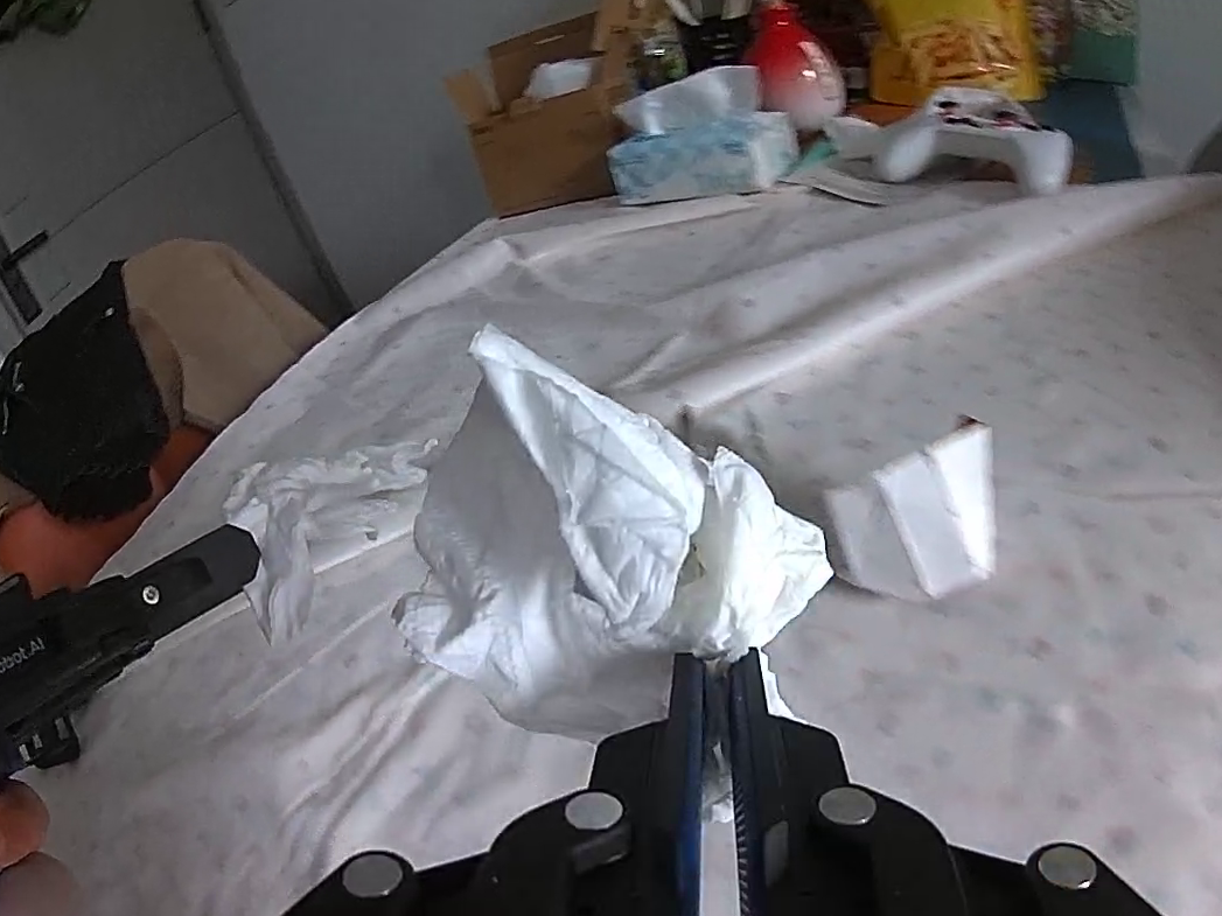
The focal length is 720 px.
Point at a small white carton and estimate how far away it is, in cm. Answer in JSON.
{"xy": [923, 521], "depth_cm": 23.2}
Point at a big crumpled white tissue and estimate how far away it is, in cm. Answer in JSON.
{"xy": [579, 550], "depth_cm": 11.4}
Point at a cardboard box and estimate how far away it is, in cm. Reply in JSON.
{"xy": [532, 130], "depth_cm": 61.4}
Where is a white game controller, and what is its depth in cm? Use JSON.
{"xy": [964, 147], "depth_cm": 47.1}
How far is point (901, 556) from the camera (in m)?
0.24
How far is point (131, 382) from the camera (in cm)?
58.1
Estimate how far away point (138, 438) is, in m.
0.59
